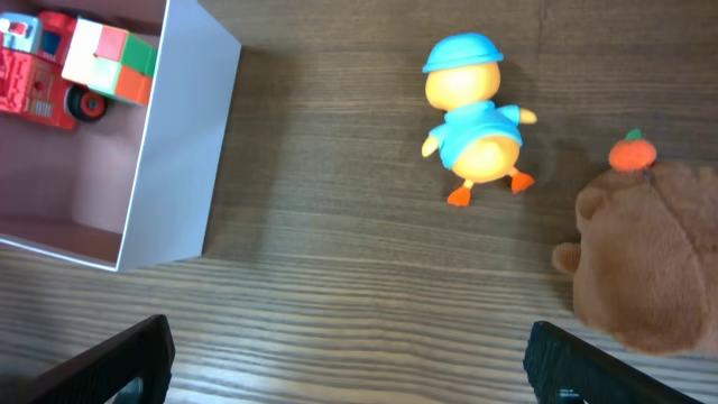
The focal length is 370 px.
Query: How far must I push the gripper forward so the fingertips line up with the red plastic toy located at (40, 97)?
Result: 21.8 cm more.
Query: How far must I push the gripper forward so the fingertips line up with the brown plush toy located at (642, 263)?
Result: 9.3 cm more.
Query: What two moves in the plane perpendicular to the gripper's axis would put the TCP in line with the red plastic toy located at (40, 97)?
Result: In the gripper frame, pointing the fingers straight at the red plastic toy located at (40, 97) calls for a shift of 24.9 cm to the left and 2.7 cm up.
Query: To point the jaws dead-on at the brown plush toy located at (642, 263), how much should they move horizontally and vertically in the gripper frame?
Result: Move the gripper 15.5 cm to the right and 4.1 cm down.
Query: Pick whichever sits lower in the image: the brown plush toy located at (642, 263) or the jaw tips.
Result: In the image, the jaw tips appear lower than the brown plush toy located at (642, 263).
